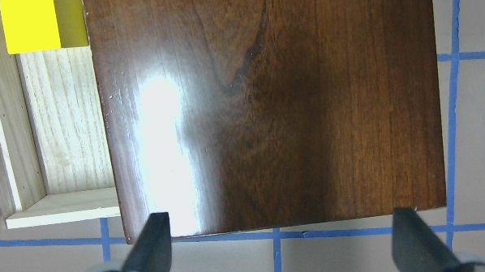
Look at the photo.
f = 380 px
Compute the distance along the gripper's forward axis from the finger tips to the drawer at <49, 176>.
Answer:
Around 290 millimeters
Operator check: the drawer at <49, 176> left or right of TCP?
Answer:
Left
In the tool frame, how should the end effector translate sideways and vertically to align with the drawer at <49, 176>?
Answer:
Left by 257 millimeters / down by 87 millimeters
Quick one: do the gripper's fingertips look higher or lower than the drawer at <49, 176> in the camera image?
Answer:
Lower
